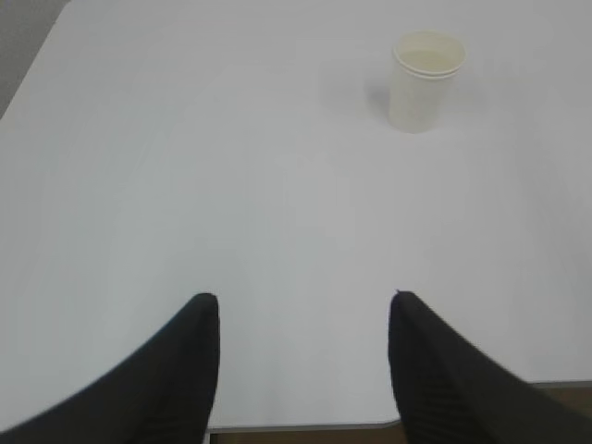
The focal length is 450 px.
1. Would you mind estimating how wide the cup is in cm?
5.7
